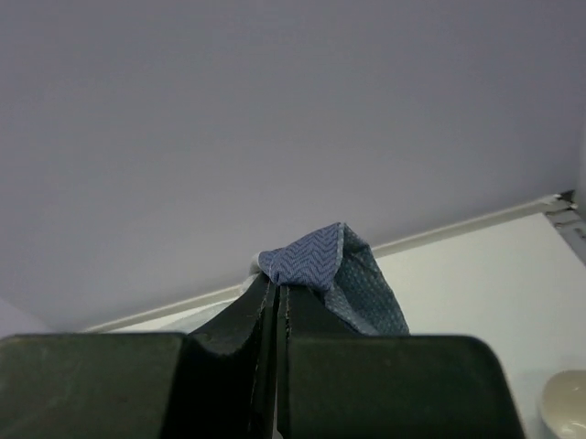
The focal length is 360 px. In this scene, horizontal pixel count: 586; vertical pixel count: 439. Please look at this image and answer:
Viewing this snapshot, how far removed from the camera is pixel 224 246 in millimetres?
712

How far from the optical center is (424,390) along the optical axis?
0.101 feet

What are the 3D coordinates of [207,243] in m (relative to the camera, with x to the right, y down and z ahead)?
(-0.171, 0.042, 0.707)

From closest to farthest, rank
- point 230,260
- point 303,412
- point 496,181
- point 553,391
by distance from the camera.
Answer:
point 303,412
point 553,391
point 496,181
point 230,260

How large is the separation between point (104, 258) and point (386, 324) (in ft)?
2.349

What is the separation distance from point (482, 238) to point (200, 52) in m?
0.537

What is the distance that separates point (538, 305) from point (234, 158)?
502 millimetres

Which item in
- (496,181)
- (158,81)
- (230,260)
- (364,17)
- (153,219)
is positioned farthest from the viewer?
(230,260)

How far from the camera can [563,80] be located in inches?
19.36

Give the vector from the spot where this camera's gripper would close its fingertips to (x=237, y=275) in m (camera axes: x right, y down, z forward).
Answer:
(-0.117, 0.095, 0.626)

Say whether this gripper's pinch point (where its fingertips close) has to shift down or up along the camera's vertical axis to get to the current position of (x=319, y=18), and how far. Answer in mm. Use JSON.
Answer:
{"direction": "up", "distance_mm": 267}

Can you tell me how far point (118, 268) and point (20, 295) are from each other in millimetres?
275

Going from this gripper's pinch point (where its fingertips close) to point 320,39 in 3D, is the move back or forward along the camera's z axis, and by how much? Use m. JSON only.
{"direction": "forward", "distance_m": 0.305}

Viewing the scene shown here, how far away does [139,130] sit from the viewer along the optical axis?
1.759 feet

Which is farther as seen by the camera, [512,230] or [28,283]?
[28,283]

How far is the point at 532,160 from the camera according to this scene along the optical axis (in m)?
0.582

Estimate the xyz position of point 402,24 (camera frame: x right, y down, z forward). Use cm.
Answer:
(13.2, -24.4, 44.2)

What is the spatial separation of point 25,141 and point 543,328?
80.2cm

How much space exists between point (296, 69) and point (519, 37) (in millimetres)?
286

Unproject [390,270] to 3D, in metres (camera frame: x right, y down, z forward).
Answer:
(0.174, 0.087, 0.657)

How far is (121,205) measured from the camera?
25.05 inches

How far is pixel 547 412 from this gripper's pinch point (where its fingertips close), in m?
0.358

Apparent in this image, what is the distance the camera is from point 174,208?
0.645m

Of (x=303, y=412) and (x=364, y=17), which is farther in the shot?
(x=364, y=17)

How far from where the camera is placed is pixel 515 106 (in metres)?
0.517

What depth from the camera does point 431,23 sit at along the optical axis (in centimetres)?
44.1

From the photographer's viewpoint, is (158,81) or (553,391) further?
(158,81)
